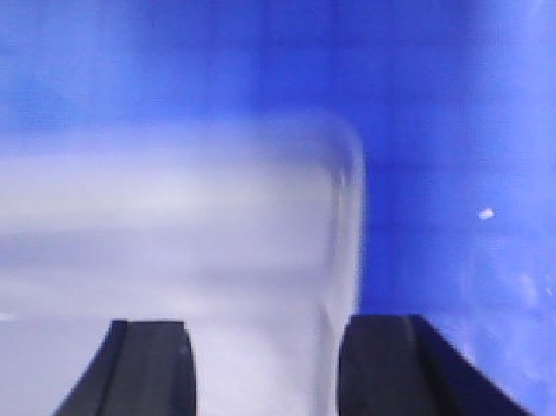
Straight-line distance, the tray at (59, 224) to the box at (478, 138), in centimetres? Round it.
19 centimetres
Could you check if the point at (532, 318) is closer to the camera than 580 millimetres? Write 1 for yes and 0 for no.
1
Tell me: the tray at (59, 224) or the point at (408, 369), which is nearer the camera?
The point at (408, 369)
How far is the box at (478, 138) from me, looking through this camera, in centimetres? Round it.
30 centimetres
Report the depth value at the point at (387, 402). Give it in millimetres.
90 millimetres
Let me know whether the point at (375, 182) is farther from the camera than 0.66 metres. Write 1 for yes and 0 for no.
0
